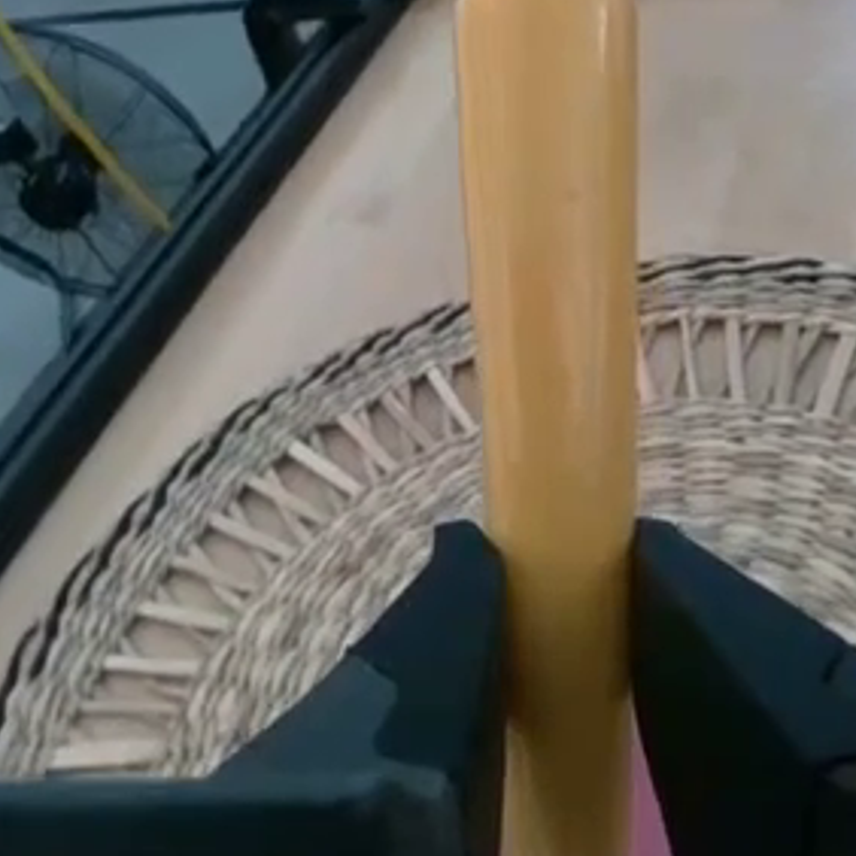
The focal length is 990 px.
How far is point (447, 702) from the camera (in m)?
0.07
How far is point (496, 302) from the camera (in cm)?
9.2
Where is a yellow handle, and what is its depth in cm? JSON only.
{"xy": [550, 104], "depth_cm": 8.8}
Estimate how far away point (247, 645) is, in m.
0.28
